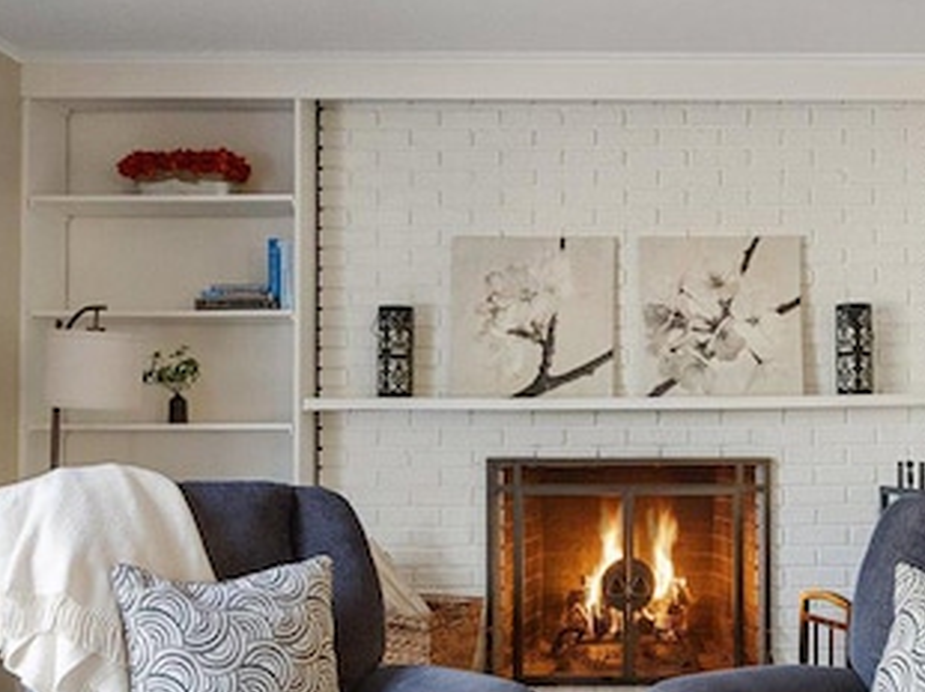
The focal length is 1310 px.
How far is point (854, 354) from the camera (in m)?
4.363
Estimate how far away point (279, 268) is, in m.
4.352
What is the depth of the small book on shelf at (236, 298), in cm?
434.8
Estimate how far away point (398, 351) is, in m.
4.316
